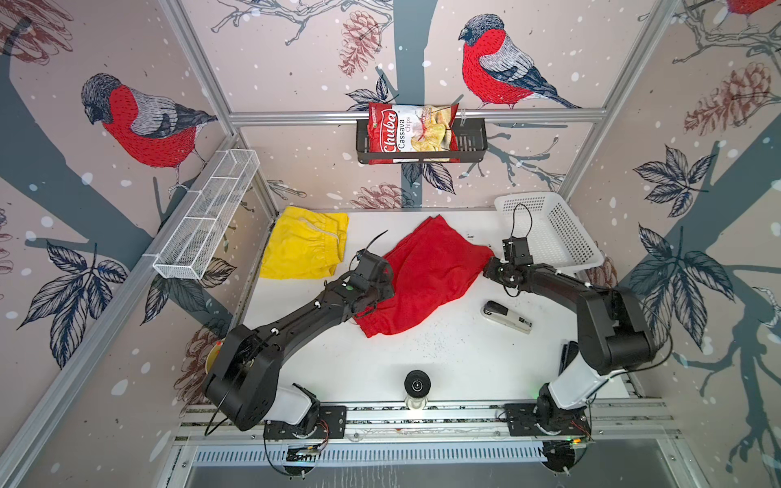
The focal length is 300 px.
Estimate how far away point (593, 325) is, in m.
0.484
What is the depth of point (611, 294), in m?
0.524
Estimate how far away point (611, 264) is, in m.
0.955
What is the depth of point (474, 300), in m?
0.983
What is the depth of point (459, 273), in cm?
97.0
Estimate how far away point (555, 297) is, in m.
0.616
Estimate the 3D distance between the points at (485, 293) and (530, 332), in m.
0.176
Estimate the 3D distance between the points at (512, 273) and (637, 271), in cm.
41.7
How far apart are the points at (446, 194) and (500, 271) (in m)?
0.487
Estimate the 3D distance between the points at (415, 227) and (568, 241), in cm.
56.7
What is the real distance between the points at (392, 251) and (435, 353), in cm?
38.2
